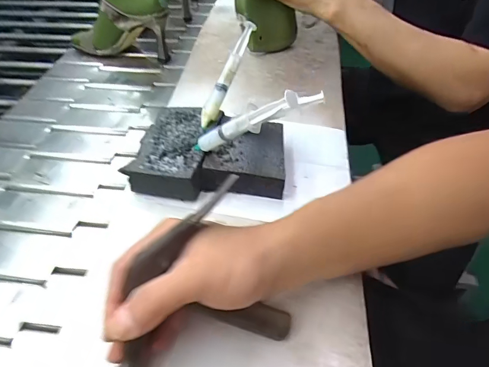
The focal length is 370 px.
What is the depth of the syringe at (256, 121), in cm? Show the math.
Edge pixels: (194, 147), (321, 91)
Actual size ≈ 13.1 cm
Apparent size = sqrt((321 - 194)^2 + (147 - 91)^2) = 139 px
Depth = focal length * actual size / apparent size = 370 * 13.1 / 139 = 34.9 cm
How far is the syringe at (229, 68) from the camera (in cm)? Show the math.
Edge pixels: (249, 21), (203, 128)
Actual size ≈ 14.1 cm
Apparent size = sqrt((249 - 203)^2 + (128 - 21)^2) = 116 px
Depth = focal length * actual size / apparent size = 370 * 14.1 / 116 = 45.0 cm
